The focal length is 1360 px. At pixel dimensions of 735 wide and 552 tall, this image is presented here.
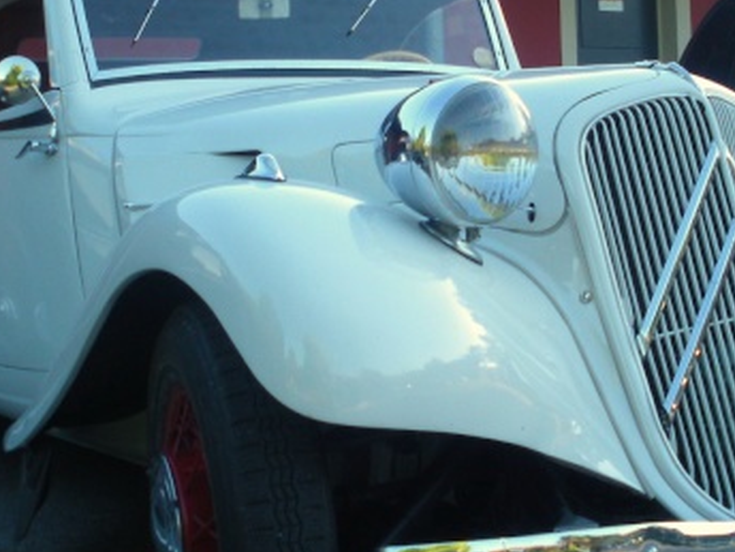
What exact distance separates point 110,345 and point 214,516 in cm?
57

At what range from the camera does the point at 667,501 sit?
210 cm

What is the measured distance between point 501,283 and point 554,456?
0.31 m

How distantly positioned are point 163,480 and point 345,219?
60 centimetres

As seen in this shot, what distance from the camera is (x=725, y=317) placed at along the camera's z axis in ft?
7.52

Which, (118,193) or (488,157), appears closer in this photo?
(488,157)

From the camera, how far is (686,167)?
2.35 metres

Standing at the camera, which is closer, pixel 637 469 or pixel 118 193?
pixel 637 469

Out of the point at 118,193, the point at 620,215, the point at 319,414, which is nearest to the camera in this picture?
the point at 319,414

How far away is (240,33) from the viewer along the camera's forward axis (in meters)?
3.51

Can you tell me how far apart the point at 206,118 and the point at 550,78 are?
0.84 metres

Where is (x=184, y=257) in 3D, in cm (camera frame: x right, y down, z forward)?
(-30, -3, 222)

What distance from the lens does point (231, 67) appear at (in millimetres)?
3405

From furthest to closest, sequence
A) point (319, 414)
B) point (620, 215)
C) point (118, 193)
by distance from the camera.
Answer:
point (118, 193) → point (620, 215) → point (319, 414)

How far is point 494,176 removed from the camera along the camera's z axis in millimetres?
2116

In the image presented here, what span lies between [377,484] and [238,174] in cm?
75

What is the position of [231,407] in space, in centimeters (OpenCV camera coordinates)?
(-21, 20, 210)

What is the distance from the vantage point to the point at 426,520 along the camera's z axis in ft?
7.52

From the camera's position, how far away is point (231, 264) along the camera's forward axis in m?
2.11

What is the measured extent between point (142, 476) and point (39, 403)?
1414 mm

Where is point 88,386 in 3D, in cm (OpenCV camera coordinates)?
(-54, 21, 265)

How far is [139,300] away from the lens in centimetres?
251

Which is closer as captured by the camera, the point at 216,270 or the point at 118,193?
the point at 216,270
